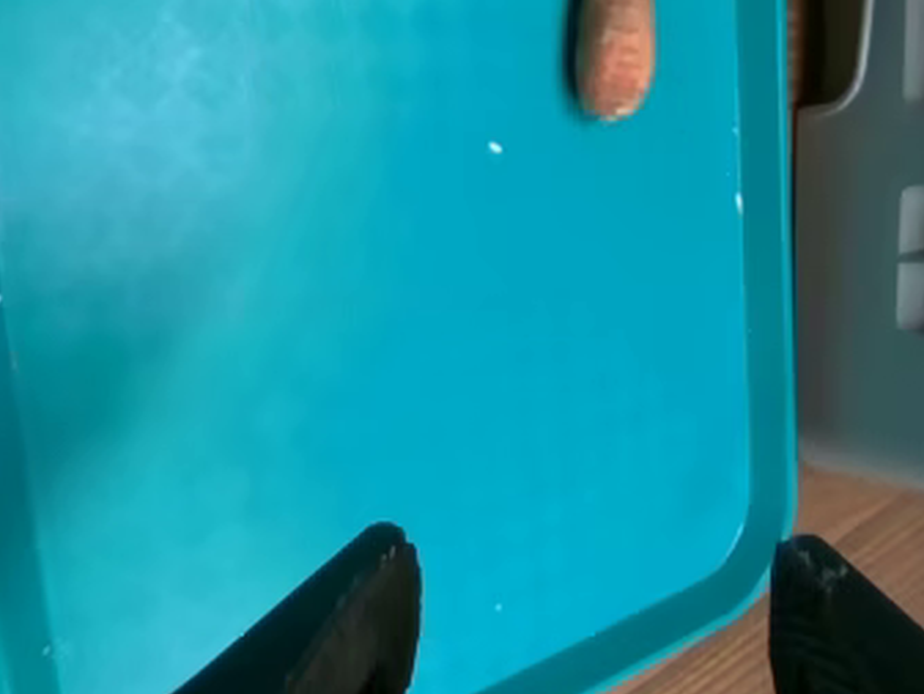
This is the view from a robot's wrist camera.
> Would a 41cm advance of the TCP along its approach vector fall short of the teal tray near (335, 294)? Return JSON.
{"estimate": false}
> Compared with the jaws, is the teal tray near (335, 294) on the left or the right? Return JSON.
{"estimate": "left"}
